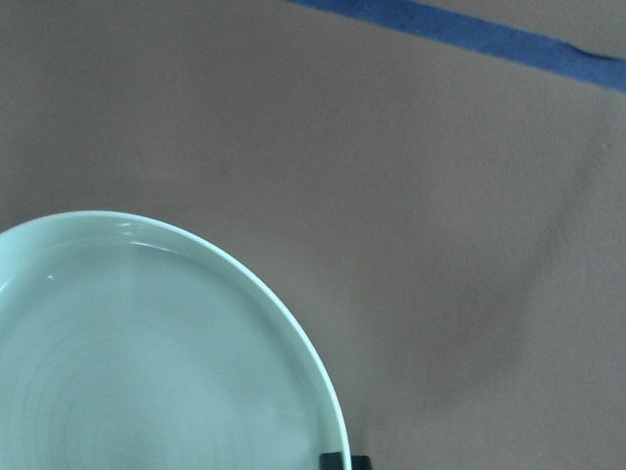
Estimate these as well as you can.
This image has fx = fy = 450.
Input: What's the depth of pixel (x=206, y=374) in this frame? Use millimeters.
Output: Approximately 165 millimeters.
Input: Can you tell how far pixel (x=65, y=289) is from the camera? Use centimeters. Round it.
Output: Approximately 17 centimeters.
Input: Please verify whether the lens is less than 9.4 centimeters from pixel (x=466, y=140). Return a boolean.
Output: False
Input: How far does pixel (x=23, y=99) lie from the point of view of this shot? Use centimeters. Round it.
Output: Approximately 18 centimeters.
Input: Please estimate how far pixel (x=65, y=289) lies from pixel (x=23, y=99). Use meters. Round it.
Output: Approximately 0.08 meters.
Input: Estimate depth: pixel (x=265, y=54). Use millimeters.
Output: Approximately 159 millimeters.
